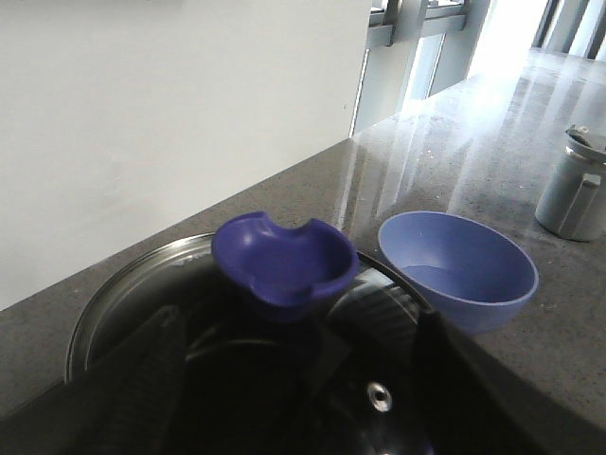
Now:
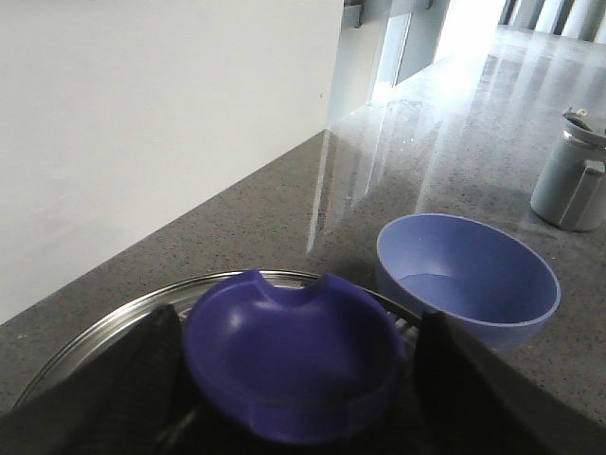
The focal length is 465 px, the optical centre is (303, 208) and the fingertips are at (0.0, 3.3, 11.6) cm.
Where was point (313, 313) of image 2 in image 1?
[301, 243]
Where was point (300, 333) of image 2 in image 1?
[291, 253]
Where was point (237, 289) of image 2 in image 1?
[249, 222]
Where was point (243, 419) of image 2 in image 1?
[247, 283]
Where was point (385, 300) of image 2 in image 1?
[372, 260]
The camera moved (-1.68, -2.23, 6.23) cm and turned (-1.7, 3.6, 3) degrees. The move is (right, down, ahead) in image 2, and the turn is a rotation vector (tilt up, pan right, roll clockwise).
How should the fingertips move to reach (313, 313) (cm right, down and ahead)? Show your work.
Match in image 1: (301, 243)
Lens distortion: small
Without the rotation = (301, 243) rotated by (1.7, -3.6, -3) degrees = (273, 230)
Parallax in y = 230 − 313 = -83 px
Pixels from centre = 230 − 208 = 22 px
Depth = (focal length × move down − pixels from centre × move ahead) ÷ parallax = (465 × (-2.23) − 22 × 6.23) ÷ (-83) = (-1036.95 − 137.06) ÷ (-83) = -1174.01 ÷ (-83) = 14.1 cm
Right of the camera = (x − centre x) × depth ÷ focal length = (313 − 303) × 14.1 ÷ 465 = 0.3 cm
Down from the camera = (y − centre y) × depth ÷ focal length = (313 − 208) × 14.1 ÷ 465 = 3.2 cm
From the fingertips = (right, down, depth) − fingertips = (0.3, 3.2, 14.1) − (0.0, 3.3, 11.6) = (0.3, -0.1, 2.5) cm
Between the fingers? no
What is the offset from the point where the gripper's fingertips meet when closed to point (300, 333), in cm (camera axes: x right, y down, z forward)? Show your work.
Match in image 1: (291, 253)
Lens distortion: small
Without the rotation = (291, 253) rotated by (1.7, -3.6, -3) degrees = (264, 241)
Parallax in y = 241 − 333 = -92 px
Pixels from centre = 241 − 208 = 33 px
Depth = (focal length × move down − pixels from centre × move ahead) ÷ parallax = (465 × (-2.23) − 33 × 6.23) ÷ (-92) = (-1036.95 − 205.59) ÷ (-92) = -1242.54 ÷ (-92) = 13.5 cm
Right of the camera = (x − centre x) × depth ÷ focal length = (300 − 303) × 13.5 ÷ 465 = -0.1 cm
Down from the camera = (y − centre y) × depth ÷ focal length = (333 − 208) × 13.5 ÷ 465 = 3.6 cm
From the fingertips = (right, down, depth) − fingertips = (-0.1, 3.6, 13.5) − (0.0, 3.3, 11.6) = (-0.1, 0.3, 1.9) cm
Between the fingers? no
